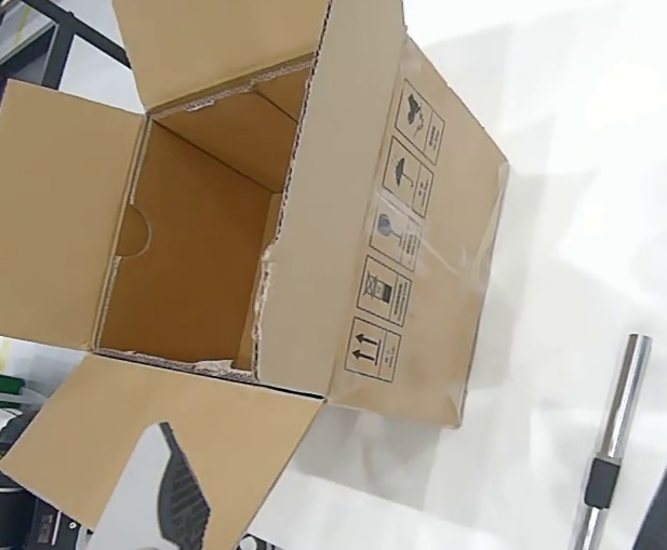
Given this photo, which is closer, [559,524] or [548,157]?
[559,524]

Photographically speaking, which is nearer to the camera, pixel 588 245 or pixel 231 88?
pixel 588 245

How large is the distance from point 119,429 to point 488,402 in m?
0.27

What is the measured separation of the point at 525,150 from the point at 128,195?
1.201 feet

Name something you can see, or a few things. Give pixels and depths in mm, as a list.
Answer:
- box [410, 225]: 343 mm

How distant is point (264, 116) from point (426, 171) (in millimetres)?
193

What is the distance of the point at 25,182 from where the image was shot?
536mm

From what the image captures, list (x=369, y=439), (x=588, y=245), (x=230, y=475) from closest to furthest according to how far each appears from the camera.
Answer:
(x=230, y=475)
(x=588, y=245)
(x=369, y=439)

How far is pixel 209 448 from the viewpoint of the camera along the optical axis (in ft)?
1.05

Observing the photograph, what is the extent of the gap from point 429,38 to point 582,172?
0.25 m

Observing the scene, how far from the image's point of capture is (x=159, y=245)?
1.844ft

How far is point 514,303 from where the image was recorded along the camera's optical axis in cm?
41.3

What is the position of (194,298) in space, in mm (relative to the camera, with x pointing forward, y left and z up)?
(583, 148, -35)

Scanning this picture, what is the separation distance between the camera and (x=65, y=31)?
3.276 ft

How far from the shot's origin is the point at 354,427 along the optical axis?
48.4 cm

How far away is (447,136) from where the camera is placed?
1.221 ft

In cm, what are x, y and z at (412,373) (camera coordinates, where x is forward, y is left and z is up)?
(35.2, -4.8, -7.3)

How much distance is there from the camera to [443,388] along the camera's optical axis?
0.38m
